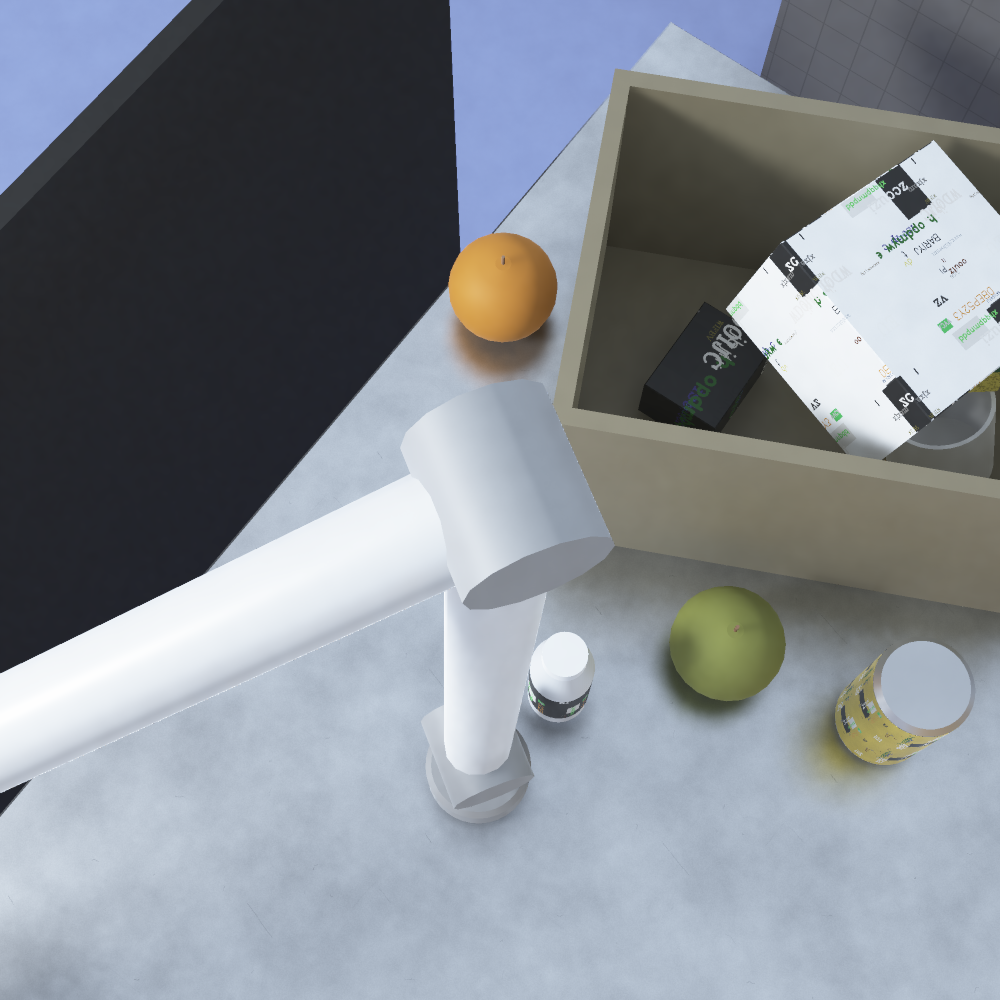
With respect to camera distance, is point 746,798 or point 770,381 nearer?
point 746,798

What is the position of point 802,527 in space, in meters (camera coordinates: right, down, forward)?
(0.205, 0.019, 1.001)

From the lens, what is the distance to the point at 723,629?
3.326 feet

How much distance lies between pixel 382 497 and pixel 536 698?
536 mm

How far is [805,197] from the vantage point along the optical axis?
3.523 feet

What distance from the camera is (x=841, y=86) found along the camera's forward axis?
1.648 metres

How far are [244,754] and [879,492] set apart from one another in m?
0.479

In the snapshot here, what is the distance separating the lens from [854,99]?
5.419ft

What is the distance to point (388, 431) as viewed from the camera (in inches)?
44.92

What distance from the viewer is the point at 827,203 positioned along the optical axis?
3.530 ft

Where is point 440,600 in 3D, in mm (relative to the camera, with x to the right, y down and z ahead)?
(-44, 75, 1097)

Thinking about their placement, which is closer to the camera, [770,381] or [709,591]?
[709,591]

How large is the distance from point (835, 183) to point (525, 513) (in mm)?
655

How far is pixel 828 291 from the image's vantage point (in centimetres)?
90.2

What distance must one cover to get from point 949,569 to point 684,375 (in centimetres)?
23.6

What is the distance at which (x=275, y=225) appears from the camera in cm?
145.8

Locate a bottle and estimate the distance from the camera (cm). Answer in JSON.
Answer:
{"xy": [560, 677], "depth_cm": 95.8}

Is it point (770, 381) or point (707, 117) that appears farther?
point (770, 381)
